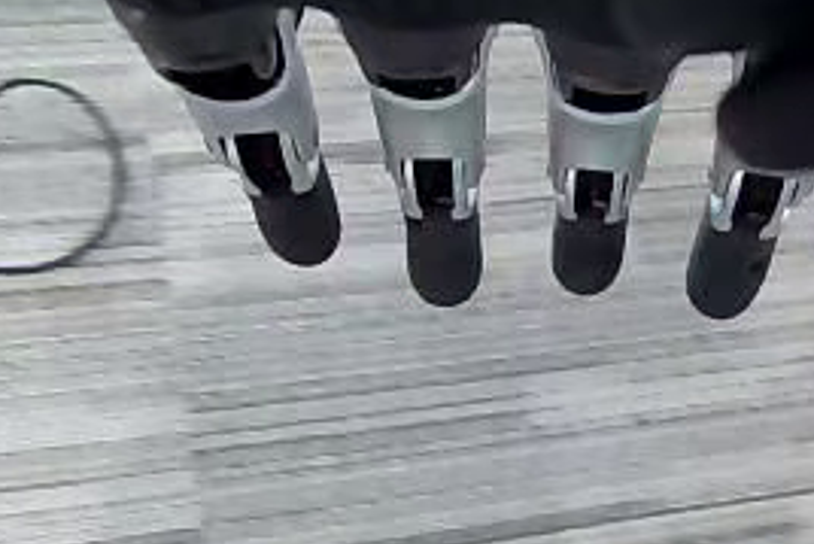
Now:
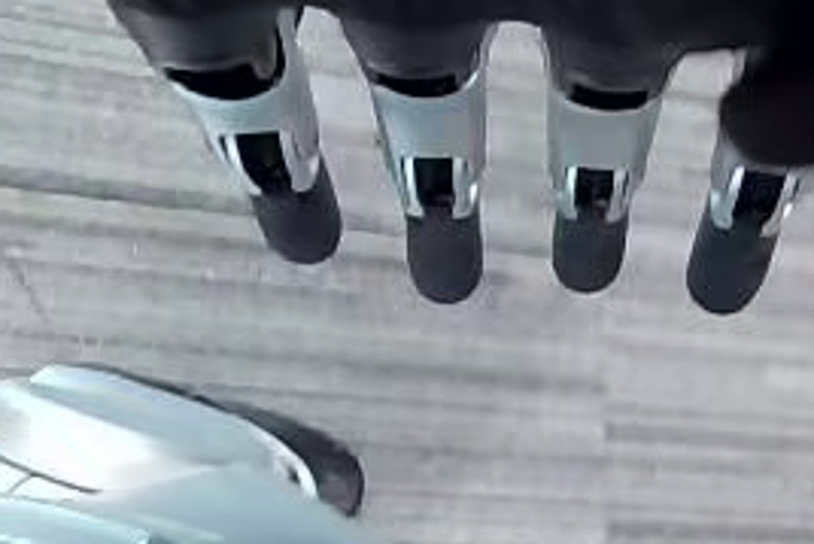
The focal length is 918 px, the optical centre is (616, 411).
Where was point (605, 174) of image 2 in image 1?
on the gripper
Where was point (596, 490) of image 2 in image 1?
out of view
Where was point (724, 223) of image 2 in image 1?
on the gripper
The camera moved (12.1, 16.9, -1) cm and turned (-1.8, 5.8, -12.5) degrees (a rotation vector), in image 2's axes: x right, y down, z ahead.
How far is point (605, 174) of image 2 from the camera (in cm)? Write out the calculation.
In image 1: it moves with the camera, so can't triangulate
Depth ≈ 16.3 cm
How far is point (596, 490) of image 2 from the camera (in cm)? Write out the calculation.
In image 1: out of view, so can't triangulate
Depth ≈ 63.9 cm
